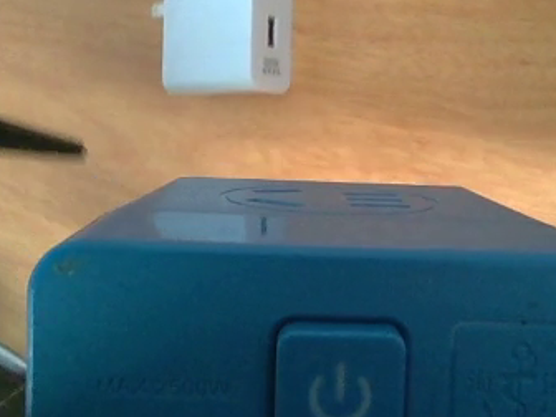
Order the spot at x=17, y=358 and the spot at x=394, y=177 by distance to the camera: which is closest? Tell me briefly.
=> That would be the spot at x=394, y=177.
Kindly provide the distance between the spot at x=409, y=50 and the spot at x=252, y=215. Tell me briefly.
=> Around 7.2 in.
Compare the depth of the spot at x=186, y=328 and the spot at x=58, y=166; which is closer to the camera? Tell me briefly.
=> The spot at x=186, y=328, it seems.
